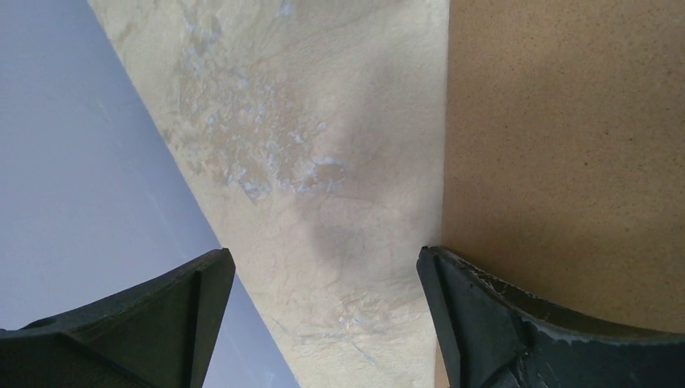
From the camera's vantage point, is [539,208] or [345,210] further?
[345,210]

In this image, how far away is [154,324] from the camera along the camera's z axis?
0.291 feet

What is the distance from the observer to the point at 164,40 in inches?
7.51

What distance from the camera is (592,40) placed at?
9.8cm

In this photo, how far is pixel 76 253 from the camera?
204 mm

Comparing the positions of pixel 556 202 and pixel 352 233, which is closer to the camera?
pixel 556 202

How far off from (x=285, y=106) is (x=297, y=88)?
1.2cm

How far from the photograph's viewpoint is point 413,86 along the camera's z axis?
130 mm

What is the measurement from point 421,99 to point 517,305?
7.9 cm

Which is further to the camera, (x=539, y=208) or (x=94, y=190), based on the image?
(x=94, y=190)

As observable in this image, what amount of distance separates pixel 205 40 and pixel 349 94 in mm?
87

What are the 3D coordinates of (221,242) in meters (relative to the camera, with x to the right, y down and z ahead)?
(-0.085, 0.031, 0.235)

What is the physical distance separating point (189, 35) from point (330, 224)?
12.3cm

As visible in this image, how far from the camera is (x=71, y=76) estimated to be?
224 mm

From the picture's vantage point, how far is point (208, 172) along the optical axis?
21.4cm

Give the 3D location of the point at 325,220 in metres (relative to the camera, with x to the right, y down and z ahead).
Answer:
(-0.011, 0.012, 0.178)

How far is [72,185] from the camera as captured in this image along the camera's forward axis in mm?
212

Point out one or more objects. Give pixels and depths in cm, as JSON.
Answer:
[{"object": "panel", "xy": [565, 145], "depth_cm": 11.1}]
